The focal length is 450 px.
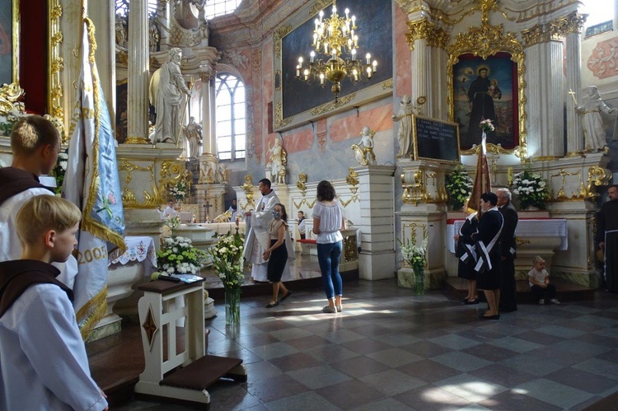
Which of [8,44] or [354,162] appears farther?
[354,162]

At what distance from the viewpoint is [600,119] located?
26.6ft

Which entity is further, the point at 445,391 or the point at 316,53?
the point at 316,53

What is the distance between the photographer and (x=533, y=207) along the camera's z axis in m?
8.65

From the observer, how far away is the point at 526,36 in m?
9.09

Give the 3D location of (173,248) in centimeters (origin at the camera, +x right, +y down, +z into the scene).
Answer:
(-152, 48, 500)

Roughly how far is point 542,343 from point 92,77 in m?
5.12

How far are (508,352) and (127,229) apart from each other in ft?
14.4

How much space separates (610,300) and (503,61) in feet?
16.9

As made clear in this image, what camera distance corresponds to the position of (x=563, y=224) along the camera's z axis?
25.7 ft

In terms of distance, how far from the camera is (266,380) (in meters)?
3.78

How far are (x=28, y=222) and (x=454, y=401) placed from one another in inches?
121

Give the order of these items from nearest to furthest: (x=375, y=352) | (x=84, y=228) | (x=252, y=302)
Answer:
(x=84, y=228), (x=375, y=352), (x=252, y=302)

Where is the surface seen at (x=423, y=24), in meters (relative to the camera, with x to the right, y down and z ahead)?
(2.35, -3.71, 9.11)

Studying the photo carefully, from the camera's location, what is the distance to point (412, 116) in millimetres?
8242

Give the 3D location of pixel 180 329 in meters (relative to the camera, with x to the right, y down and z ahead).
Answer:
(-1.37, 1.32, 4.74)

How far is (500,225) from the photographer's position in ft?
19.0

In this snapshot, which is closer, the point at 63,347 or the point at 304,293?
the point at 63,347

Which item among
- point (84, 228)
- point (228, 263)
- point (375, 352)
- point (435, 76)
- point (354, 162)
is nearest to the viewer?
point (84, 228)

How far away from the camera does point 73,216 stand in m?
1.60

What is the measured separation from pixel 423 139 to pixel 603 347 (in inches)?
190

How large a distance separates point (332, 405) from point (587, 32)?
1010cm

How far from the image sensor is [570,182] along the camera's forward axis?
8.45 metres
